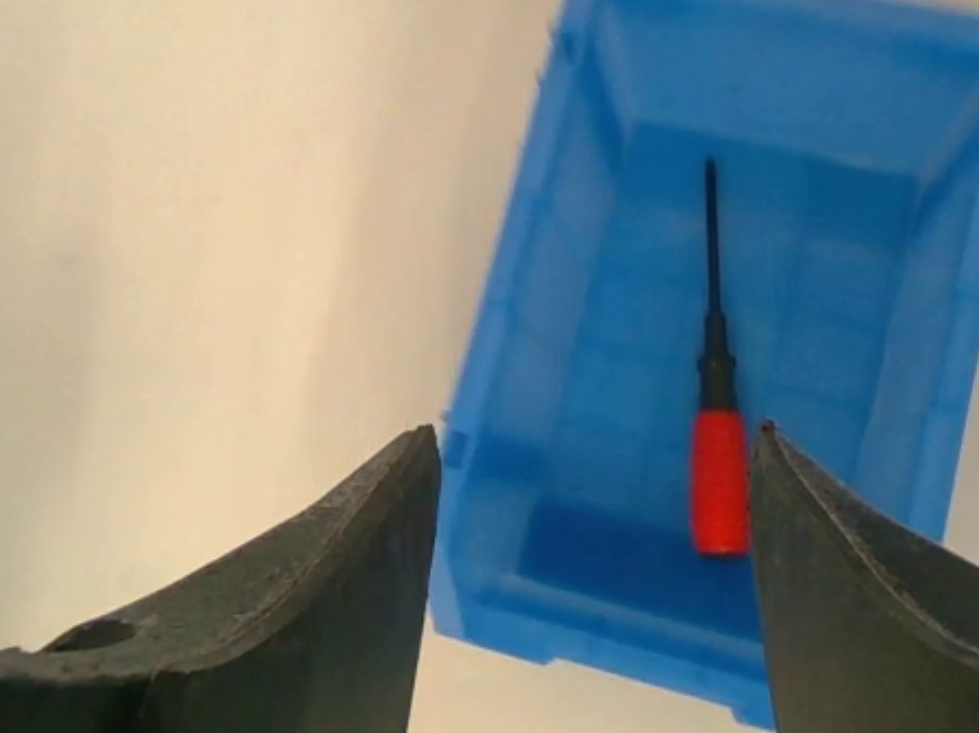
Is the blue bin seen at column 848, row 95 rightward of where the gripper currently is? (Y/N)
Y.
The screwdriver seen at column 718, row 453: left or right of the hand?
Right.
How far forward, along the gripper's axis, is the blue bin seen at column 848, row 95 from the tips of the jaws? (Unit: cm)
20.6 cm.
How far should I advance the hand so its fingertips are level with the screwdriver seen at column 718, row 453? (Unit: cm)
11.9 cm.
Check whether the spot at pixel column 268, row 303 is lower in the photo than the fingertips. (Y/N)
N.
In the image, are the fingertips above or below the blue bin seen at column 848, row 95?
Below.
